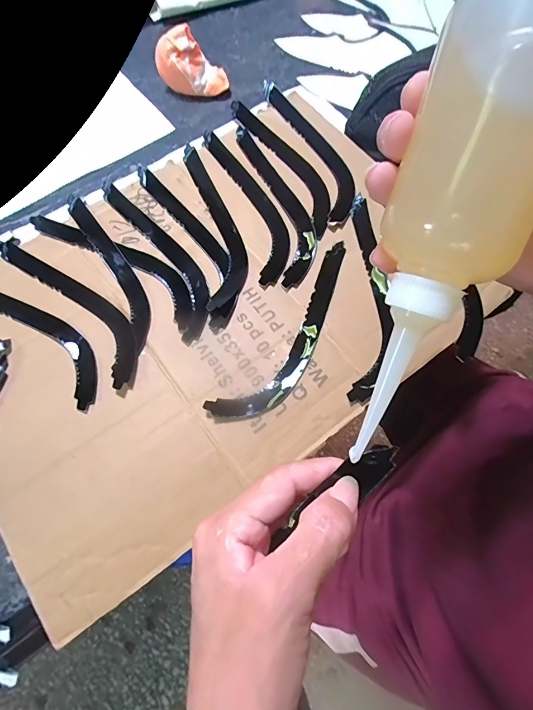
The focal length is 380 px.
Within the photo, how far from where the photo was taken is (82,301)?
1.216 feet

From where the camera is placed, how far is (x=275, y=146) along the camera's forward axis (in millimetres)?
439

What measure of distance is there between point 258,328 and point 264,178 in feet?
0.59

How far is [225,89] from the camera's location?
480mm

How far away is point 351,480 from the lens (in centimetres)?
18.1

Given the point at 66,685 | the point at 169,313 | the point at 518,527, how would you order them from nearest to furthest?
the point at 518,527 → the point at 169,313 → the point at 66,685

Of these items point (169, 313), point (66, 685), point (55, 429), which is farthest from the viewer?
point (66, 685)

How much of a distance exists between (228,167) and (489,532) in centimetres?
43.5

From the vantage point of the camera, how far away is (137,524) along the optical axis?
302mm

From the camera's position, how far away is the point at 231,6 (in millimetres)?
567

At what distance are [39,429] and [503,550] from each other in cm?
37.4

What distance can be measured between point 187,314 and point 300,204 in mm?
168

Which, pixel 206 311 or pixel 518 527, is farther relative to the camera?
pixel 206 311

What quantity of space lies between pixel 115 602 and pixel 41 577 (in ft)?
0.20

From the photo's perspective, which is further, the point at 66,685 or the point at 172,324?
the point at 66,685

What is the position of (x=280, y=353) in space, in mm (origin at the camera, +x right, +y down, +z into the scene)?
(13, -1, 347)

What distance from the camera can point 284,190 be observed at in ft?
1.35

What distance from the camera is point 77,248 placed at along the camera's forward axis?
39.4 cm

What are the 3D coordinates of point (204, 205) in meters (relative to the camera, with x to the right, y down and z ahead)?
(-0.067, -0.161, 0.412)

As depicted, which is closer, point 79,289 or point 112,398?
point 112,398

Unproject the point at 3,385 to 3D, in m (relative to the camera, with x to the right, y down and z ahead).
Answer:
(-0.232, 0.027, 0.339)

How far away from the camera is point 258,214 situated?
406 mm

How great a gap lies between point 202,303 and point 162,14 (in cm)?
48.9
